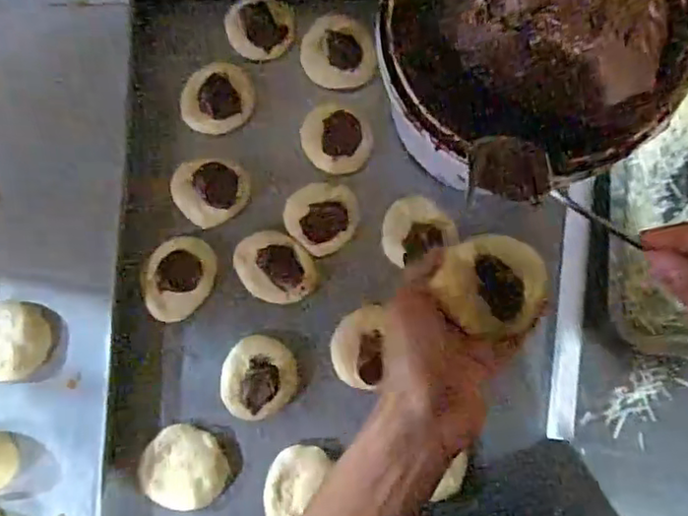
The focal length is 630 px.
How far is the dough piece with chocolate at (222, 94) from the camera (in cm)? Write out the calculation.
Opposite edges: (179, 98), (256, 98)
Physical size ≈ 7.5 cm
Size in the image = 256 − 179 = 77 px
Depth = focal length × physical size / size in the image = 630 × 7.5 / 77 = 61.4 cm
